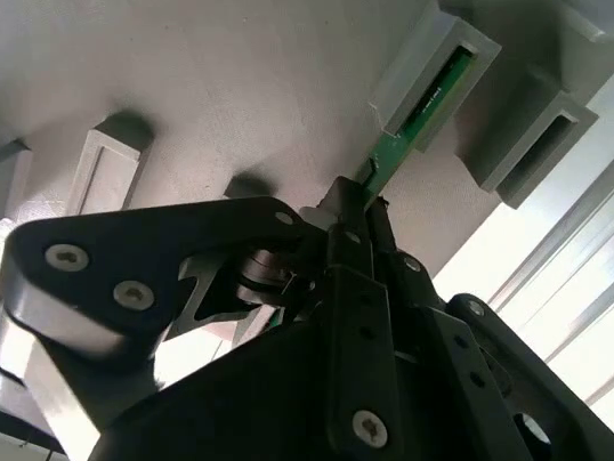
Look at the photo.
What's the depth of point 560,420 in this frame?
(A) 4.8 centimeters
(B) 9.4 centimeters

B

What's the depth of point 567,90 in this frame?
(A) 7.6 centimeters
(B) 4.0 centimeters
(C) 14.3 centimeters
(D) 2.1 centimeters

C

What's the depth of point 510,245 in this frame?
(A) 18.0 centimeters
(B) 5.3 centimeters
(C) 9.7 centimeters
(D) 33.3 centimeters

A

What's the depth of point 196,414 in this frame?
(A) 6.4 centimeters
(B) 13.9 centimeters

A

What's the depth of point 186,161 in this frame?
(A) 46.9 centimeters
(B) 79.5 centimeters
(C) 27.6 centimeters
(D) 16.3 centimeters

D

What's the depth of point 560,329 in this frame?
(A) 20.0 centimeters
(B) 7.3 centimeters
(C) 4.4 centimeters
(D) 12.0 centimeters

A

